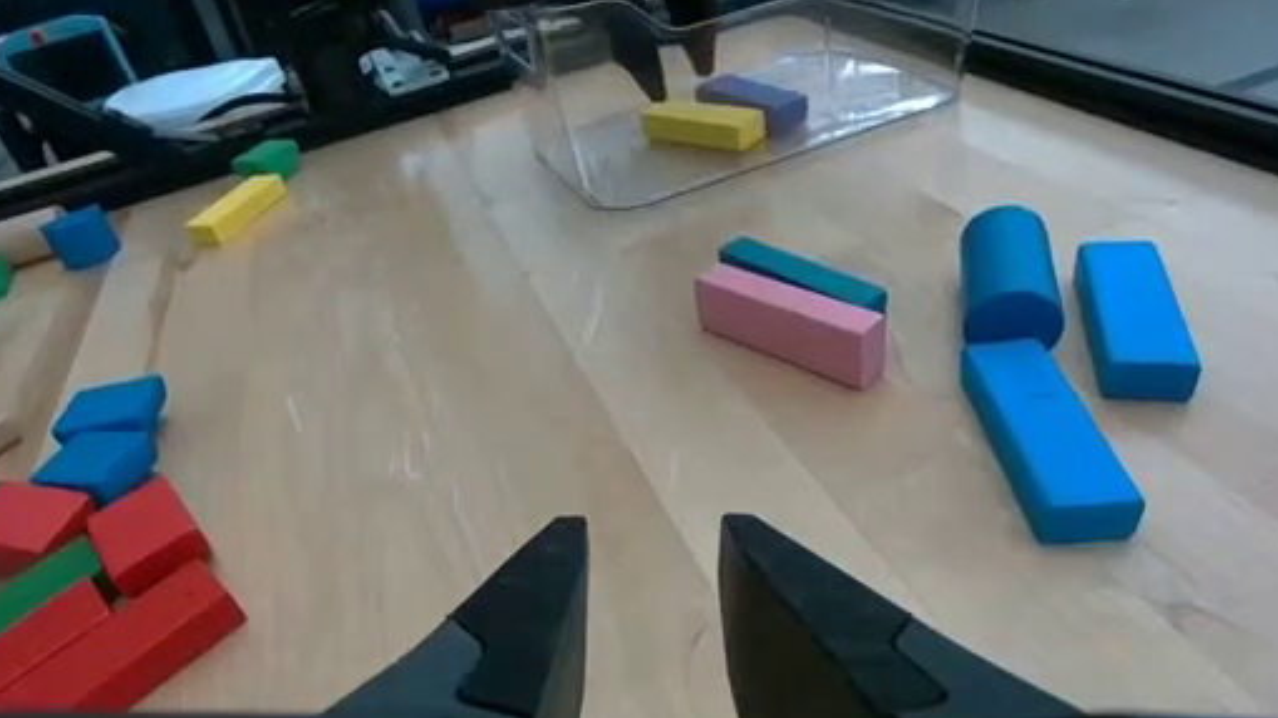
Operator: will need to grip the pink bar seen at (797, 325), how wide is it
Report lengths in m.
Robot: 0.026
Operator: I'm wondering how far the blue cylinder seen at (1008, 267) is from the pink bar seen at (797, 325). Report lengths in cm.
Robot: 7.2
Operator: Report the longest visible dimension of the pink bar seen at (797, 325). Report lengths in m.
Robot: 0.075
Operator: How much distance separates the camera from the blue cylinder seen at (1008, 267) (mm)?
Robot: 275
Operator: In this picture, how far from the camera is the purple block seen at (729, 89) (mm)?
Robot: 428
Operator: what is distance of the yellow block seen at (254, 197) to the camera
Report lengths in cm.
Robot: 53.2
